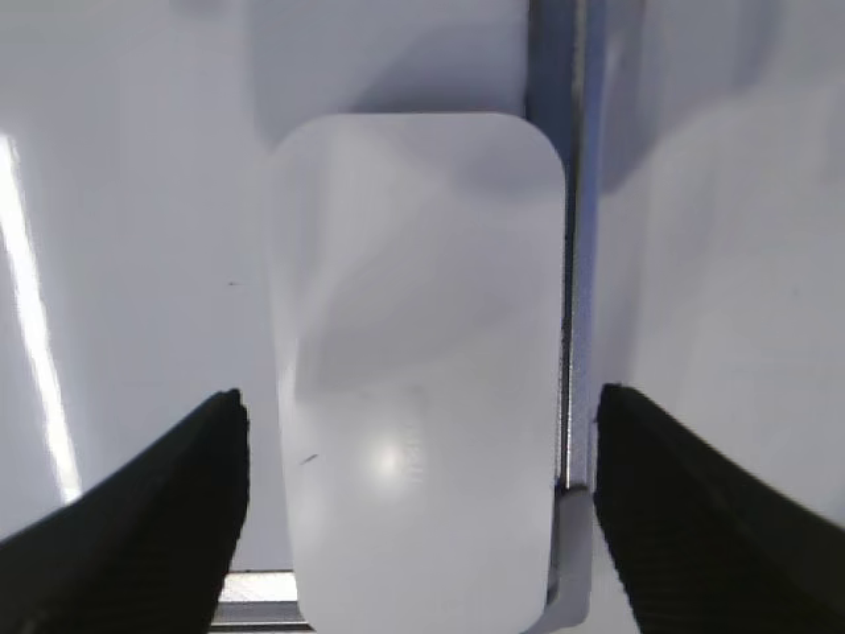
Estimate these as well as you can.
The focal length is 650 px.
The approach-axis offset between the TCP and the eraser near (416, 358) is 2.6 centimeters.
